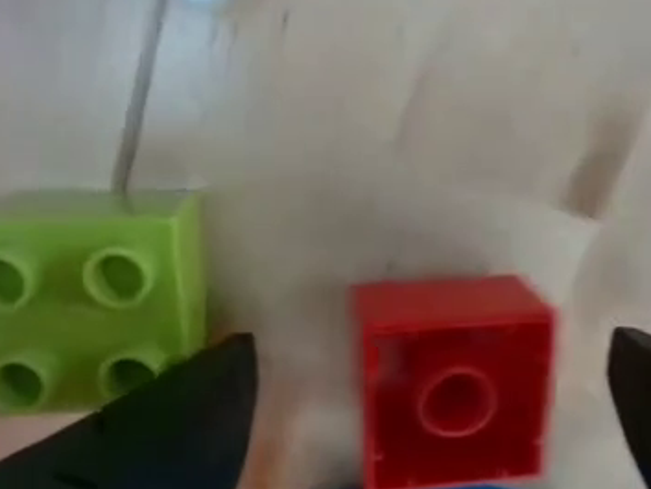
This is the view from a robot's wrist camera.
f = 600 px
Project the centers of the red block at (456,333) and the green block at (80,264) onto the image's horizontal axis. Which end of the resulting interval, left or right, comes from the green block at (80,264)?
Left
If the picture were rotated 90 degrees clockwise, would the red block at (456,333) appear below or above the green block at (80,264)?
Below
